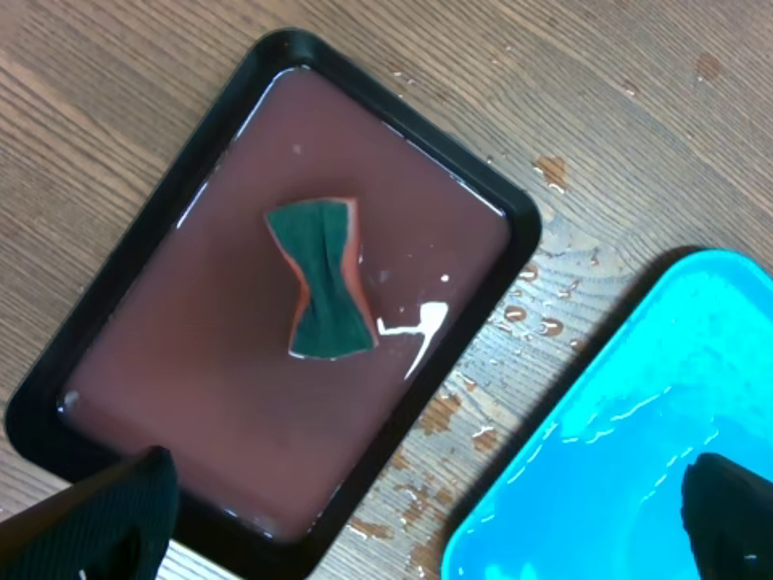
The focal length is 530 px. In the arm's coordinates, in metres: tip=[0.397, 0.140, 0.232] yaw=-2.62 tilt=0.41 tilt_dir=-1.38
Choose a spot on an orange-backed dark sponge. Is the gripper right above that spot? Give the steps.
Orange-backed dark sponge: pixel (313, 226)
Spot straight below the gripper: (375, 320)
Gap right in the picture ≈ -0.036 m
Gap up in the picture ≈ 0.055 m
Picture right, in the arm's axes = (cos(yaw), sin(yaw)) = (cos(-2.62), sin(-2.62)) = (-0.867, -0.498)
Picture up, in the arm's axes = (-sin(yaw), cos(yaw)) = (0.498, -0.867)
Move = gap right × picture right + gap up × picture up = -0.036 × (-0.867, -0.498) + 0.055 × (0.498, -0.867) = (0.059, -0.030) m
Goal = tip + move = (0.397, 0.140) + (0.059, -0.030) = (0.456, 0.110) m
Length of the move = √(0.059² + (-0.030)²) = 0.066 m
Lined up (within 0.02 m)? 0.066 ≥ 0.02, so no
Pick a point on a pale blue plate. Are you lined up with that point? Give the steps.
Pale blue plate: pixel (722, 376)
Spot straight below the gripper: (375, 320)
Gap right in the picture ≈ 0.243 m
Gap up in the picture ≈ -0.041 m
Picture right, in the arm's axes = (cos(yaw), sin(yaw)) = (cos(-2.62), sin(-2.62)) = (-0.867, -0.498)
Picture up, in the arm's axes = (-sin(yaw), cos(yaw)) = (0.498, -0.867)
Move = gap right × picture right + gap up × picture up = 0.243 × (-0.867, -0.498) + (-0.041) × (0.498, -0.867) = (-0.231, -0.085) m
Goal = tip + move = (0.397, 0.140) + (-0.231, -0.085) = (0.166, 0.055) m
Length of the move = √((-0.231)² + (-0.085)²) = 0.246 m
Lined up (within 0.02 m)? 0.246 ≥ 0.02, so no
